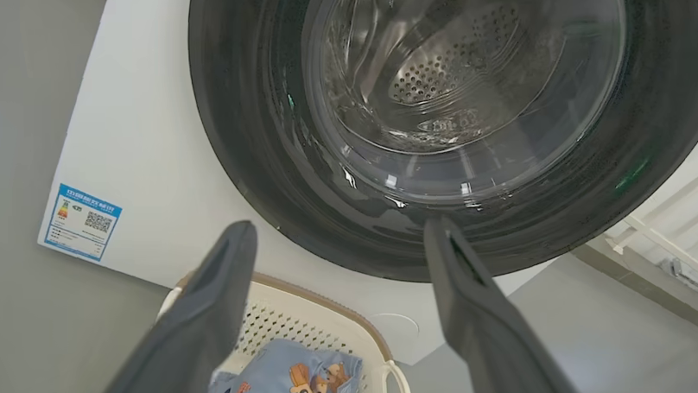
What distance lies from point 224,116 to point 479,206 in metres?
0.28

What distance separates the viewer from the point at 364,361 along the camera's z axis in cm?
55.7

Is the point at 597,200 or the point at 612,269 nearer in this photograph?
the point at 597,200

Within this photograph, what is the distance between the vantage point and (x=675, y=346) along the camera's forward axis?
1.48m

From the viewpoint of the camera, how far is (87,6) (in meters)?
0.85

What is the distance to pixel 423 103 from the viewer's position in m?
0.44

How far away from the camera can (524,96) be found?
16.64 inches

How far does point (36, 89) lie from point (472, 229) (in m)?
0.69

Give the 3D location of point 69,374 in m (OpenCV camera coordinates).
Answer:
(-0.290, 0.185, 0.453)

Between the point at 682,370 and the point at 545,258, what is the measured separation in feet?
4.40

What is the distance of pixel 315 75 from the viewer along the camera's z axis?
385 mm

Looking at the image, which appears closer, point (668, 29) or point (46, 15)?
point (668, 29)

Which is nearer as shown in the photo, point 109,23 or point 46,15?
point 109,23

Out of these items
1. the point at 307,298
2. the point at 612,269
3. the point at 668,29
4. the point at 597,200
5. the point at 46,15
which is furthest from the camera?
the point at 612,269

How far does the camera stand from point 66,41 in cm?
76.0

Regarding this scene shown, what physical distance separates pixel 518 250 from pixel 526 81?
0.595ft

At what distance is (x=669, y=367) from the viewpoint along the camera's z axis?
4.399ft

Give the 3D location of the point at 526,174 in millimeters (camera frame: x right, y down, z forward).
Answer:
(188, -22, 447)

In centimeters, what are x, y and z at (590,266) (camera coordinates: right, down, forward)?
(86.0, 25.1, 152.4)

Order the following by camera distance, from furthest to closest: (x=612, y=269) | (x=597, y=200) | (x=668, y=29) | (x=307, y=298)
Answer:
(x=612, y=269), (x=307, y=298), (x=597, y=200), (x=668, y=29)

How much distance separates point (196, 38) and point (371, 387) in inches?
17.28

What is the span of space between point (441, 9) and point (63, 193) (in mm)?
427

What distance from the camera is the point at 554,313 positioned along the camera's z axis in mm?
1151
